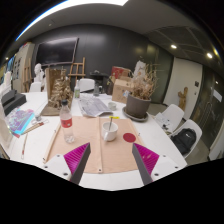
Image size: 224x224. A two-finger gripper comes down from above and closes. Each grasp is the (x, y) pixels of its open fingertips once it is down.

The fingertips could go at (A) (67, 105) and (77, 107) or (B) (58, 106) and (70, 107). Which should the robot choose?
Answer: B

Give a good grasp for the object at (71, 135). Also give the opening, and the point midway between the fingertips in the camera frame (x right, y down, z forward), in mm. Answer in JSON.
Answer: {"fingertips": [[58, 107], [70, 107]], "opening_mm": 61, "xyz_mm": [-212, -18, 340]}

